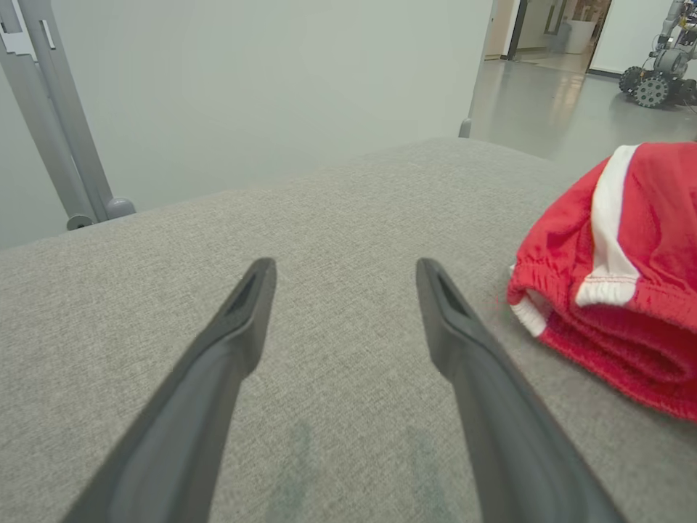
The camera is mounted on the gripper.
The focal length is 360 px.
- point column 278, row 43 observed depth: 23.4 inches
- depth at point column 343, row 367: 6.9 inches
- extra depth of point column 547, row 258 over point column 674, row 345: 1.4 inches
